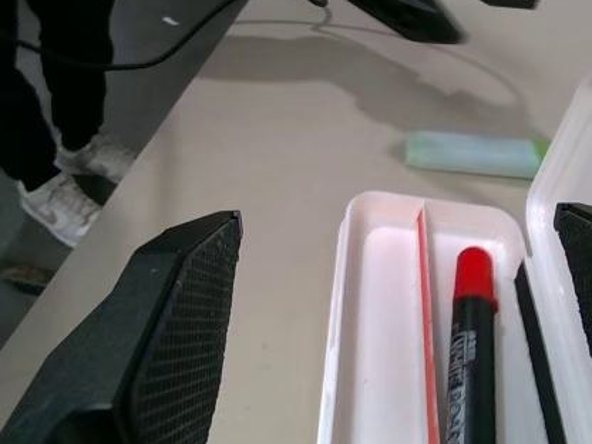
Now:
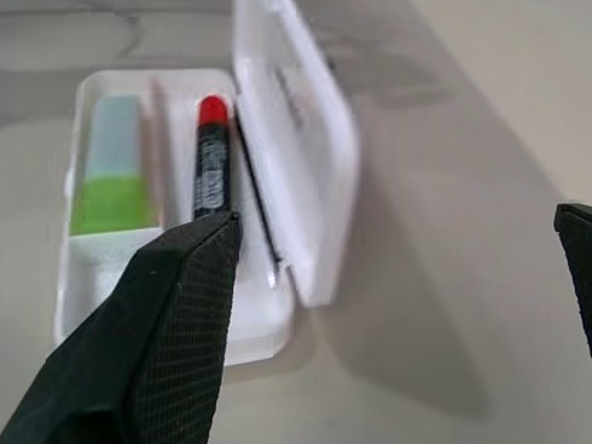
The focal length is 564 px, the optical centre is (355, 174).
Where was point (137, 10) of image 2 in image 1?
[398, 91]
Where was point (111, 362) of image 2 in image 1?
on the gripper
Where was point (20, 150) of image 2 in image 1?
[271, 283]
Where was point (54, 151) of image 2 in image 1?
[307, 292]
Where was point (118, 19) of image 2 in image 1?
[378, 101]
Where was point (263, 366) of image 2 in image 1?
out of view
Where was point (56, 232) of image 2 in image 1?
[305, 429]
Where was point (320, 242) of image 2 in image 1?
out of view
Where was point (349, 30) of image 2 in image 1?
out of view
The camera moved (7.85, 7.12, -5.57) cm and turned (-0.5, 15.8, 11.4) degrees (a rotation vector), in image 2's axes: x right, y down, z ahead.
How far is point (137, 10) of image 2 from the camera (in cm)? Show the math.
In image 1: (398, 91)
Lens distortion: small
Without the rotation = (398, 91) rotated by (0.5, -15.8, -11.4) degrees = (223, 93)
Parallax in x = 223 − 137 = 86 px
Pixels from centre = 223 − 355 = -132 px
Depth = (focal length × move right − pixels from centre × move ahead) / parallax = (564 × 7.85 − (-132) × (-5.57)) / 86 = (4427.4 − 735.24) / 86 = 3692.16 / 86 = 42.9 cm
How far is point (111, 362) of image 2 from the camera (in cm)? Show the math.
In image 1: it moves with the camera, so can't triangulate
Depth ≈ 6.0 cm
